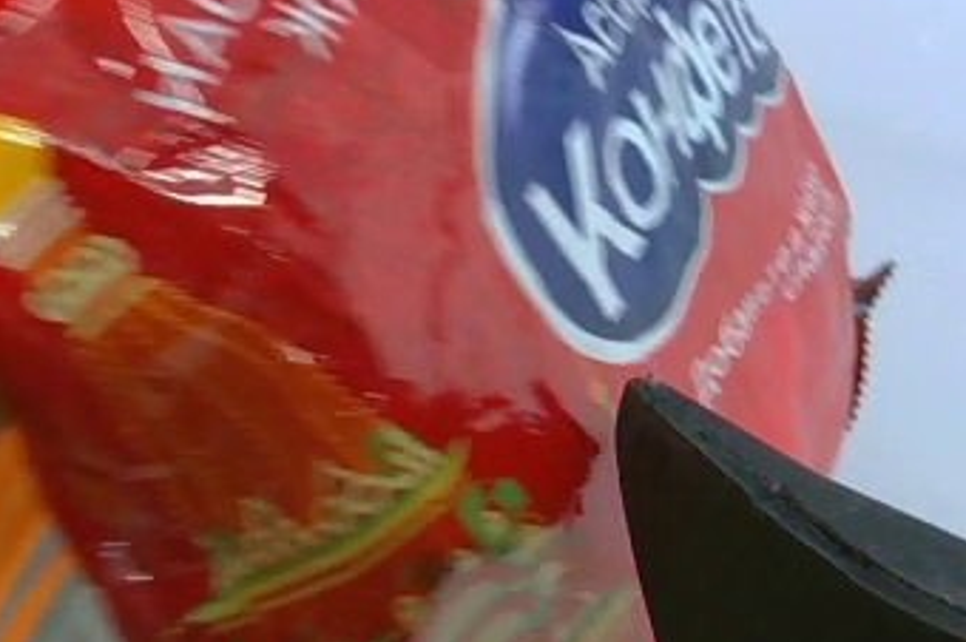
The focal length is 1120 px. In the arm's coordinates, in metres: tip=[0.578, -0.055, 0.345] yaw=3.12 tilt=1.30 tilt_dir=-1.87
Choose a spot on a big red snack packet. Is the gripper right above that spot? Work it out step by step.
Big red snack packet: at (302, 89)
Where the gripper would land: (294, 405)
Error right in the picture: about -0.021 m
Error up in the picture: about 0.030 m
Picture right, in the arm's axes = (cos(yaw), sin(yaw)) = (cos(3.12), sin(3.12)) = (-1.000, 0.022)
Picture up, in the arm's axes = (-sin(yaw), cos(yaw)) = (-0.022, -1.000)
Move = error right * picture right + error up * picture up = -0.021 * (-1.000, 0.022) + 0.030 * (-0.022, -1.000) = (0.020, -0.030) m
Goal = tip + move = (0.578, -0.055) + (0.020, -0.030) = (0.598, -0.085) m
Length of the move = sqrt(0.020^2 + (-0.030)^2) = 0.036 m
Lined up (within 0.02 m)? 0.036 >= 0.02, so no
